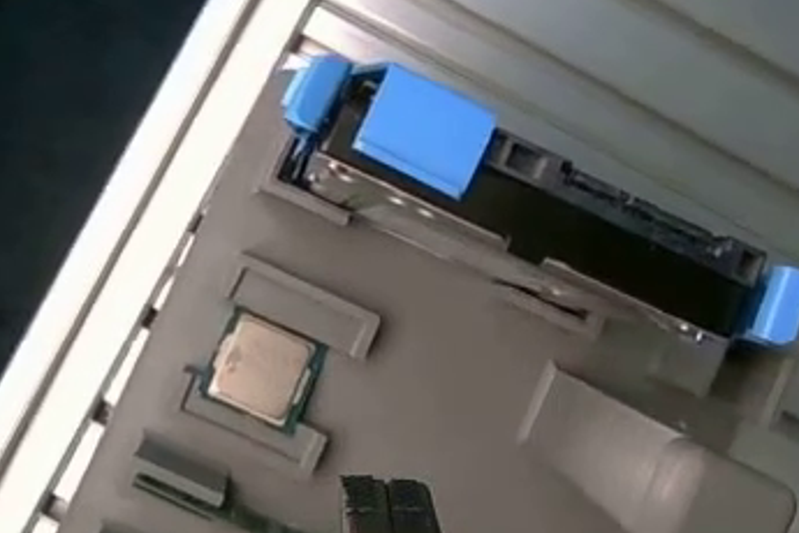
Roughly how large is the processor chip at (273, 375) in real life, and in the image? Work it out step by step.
Physical span ~ 3.7 cm
Opposite edges: (216, 350), (309, 391)
Span in the image = sqrt((309 - 216)**2 + (391 - 350)**2) = 102 px
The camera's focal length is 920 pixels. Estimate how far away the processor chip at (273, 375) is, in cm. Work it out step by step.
Distance from the camera = focal length * physical span / span in the image = 920 * 3.7 / 102 = 33.4 cm
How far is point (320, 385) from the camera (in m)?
0.34
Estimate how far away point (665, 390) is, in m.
0.35
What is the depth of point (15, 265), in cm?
114.6
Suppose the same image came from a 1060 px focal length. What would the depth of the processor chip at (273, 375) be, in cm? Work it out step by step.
Distance from the camera = focal length * physical span / span in the image = 1060 * 3.7 / 102 = 38.5 cm
